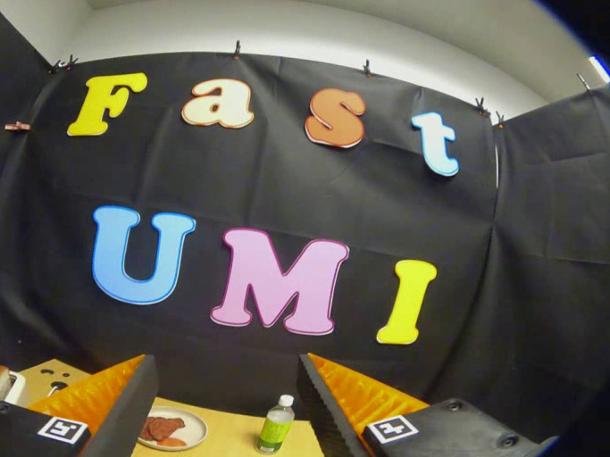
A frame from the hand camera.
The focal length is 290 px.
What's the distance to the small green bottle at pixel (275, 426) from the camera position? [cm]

~48.0 cm.

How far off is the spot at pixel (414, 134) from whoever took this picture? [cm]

~89.4 cm.

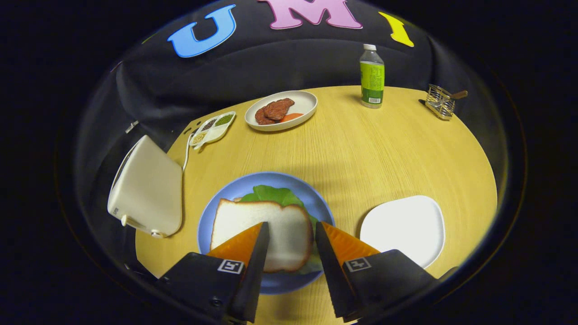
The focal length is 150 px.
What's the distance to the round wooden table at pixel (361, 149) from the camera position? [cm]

~25.1 cm.

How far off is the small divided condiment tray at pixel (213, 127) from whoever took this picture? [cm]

~40.0 cm.

